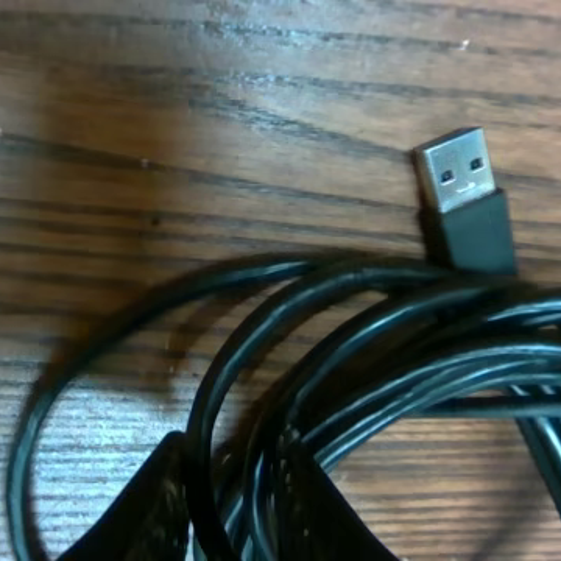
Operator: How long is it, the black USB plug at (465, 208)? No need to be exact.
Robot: 0.03m
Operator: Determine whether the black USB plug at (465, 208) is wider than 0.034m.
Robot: no
